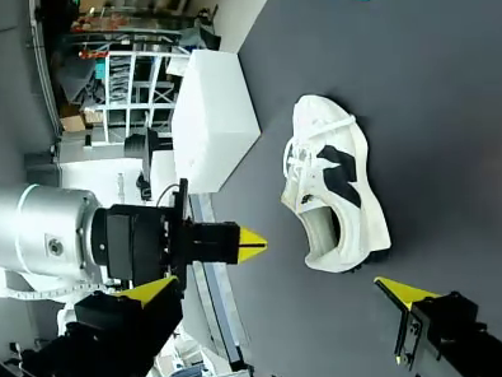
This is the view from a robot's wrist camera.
The shoe is roughly 132 millimetres across.
The shoe has a depth from the camera of 349 millimetres.
